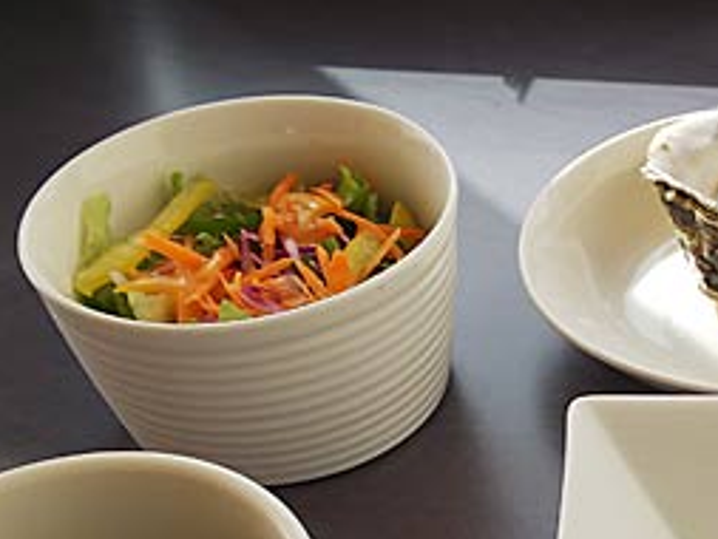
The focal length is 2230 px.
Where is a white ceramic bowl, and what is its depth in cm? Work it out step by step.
Pixel: (268, 358)
Edges: (41, 188), (444, 375)
Apparent size = √((444 - 41)² + (375 - 188)²) = 444 px
True size ≈ 11.3 cm
Distance from the camera = focal length · true size / apparent size = 2230 · 11.3 / 444 = 56.8 cm
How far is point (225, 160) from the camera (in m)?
0.615
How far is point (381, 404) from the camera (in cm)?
57.6
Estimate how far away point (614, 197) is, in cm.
64.7
